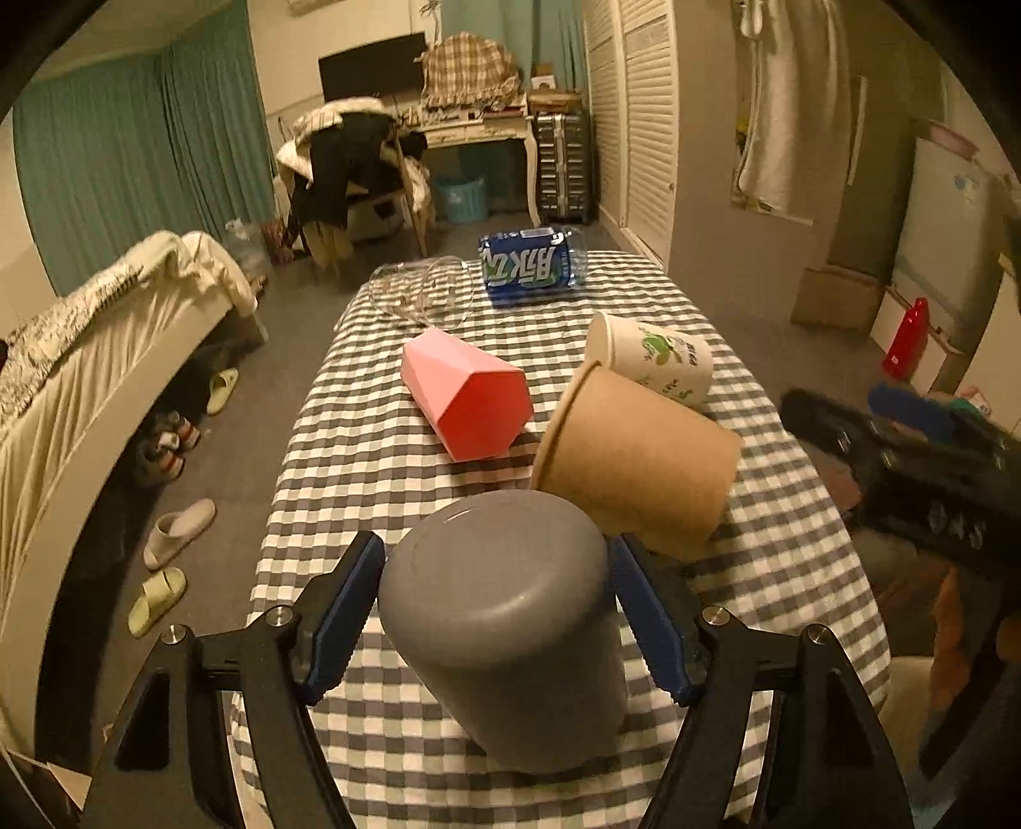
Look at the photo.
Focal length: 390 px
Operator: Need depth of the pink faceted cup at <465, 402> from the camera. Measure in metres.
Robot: 0.221 metres
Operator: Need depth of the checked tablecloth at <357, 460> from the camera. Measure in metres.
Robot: 0.267 metres
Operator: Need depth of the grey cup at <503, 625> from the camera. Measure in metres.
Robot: 0.076 metres
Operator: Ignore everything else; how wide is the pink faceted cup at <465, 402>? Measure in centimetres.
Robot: 5.8 centimetres
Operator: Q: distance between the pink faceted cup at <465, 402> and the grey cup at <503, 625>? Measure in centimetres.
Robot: 15.7 centimetres
